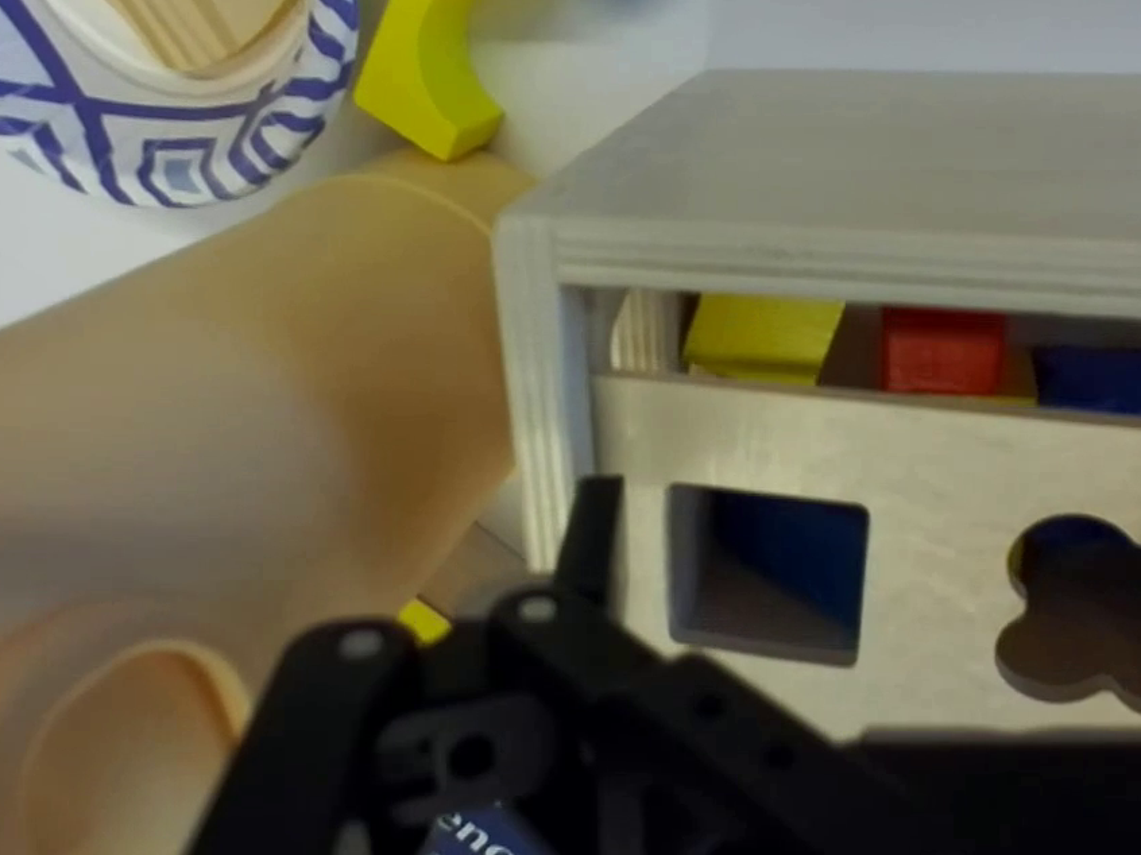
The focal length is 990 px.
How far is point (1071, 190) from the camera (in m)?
0.15
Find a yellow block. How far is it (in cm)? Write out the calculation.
Position in the image: (757, 337)
Endpoints: (688, 333), (832, 344)
Size in the image = sqrt((832 - 688)**2 + (344 - 333)**2) = 144 px
True size ~ 3.1 cm
Distance = focal length * true size / size in the image = 990 * 3.1 / 144 = 21.3 cm
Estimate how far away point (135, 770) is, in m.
0.13
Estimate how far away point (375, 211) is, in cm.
23.3
